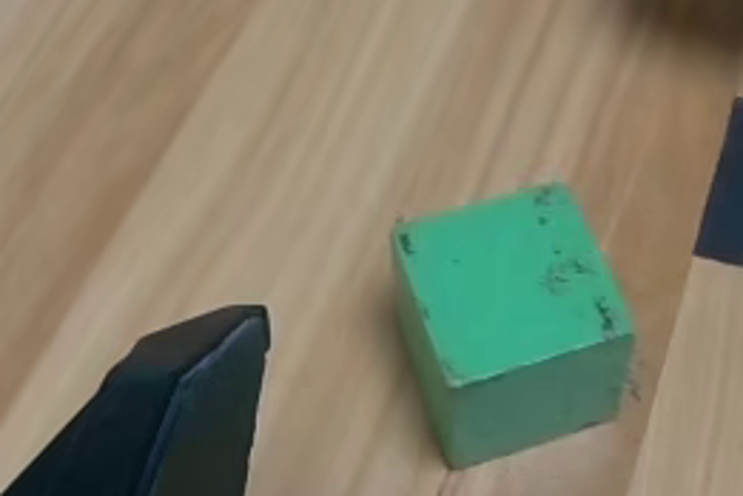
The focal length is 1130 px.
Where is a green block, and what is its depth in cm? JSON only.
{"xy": [519, 332], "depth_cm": 21.5}
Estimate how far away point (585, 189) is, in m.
0.28
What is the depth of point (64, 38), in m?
0.31
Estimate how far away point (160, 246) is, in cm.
27.1
